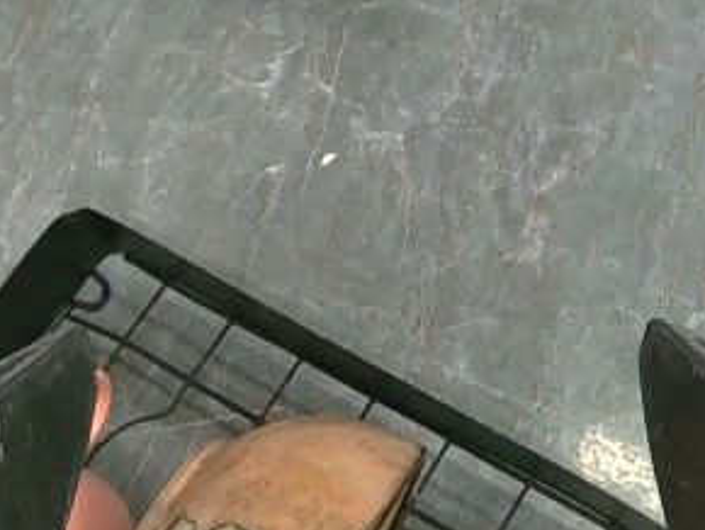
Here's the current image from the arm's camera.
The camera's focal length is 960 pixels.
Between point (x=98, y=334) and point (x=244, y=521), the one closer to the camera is point (x=244, y=521).
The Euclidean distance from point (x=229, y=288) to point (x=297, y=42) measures 16.7cm.
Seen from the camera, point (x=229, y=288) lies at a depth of 37.8cm.
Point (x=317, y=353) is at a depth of 38.5cm.
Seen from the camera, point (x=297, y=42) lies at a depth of 48.9cm.
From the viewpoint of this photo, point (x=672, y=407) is 13.5cm away.
